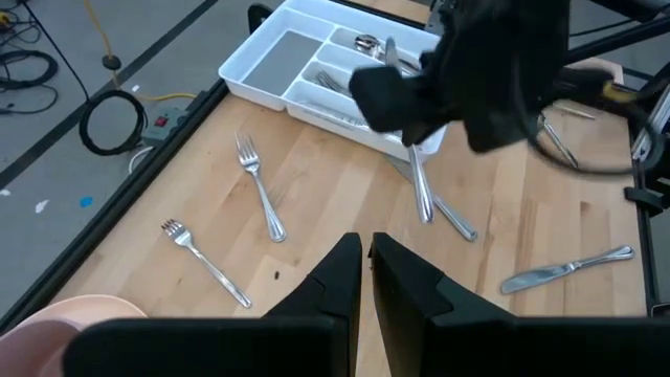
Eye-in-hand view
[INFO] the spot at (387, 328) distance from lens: 86 millimeters
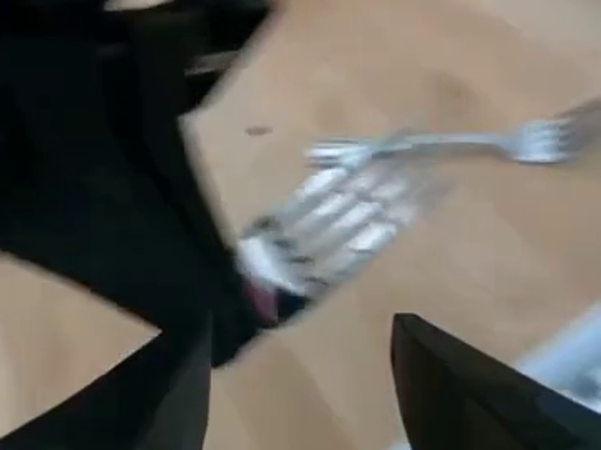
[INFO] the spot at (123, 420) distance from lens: 60 millimeters
